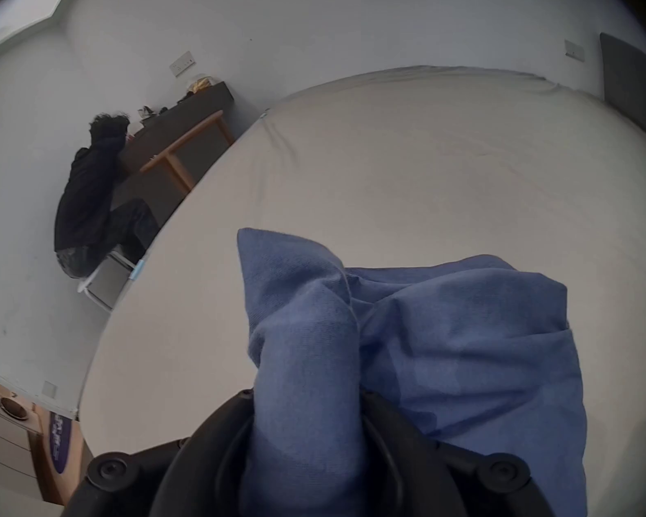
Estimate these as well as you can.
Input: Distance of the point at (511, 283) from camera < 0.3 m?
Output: yes
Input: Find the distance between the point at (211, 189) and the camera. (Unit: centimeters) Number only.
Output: 47.2
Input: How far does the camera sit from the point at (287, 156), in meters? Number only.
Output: 0.426
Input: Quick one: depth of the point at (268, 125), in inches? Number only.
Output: 26.7
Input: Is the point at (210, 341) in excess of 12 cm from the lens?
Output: yes
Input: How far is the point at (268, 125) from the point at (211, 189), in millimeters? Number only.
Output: 358
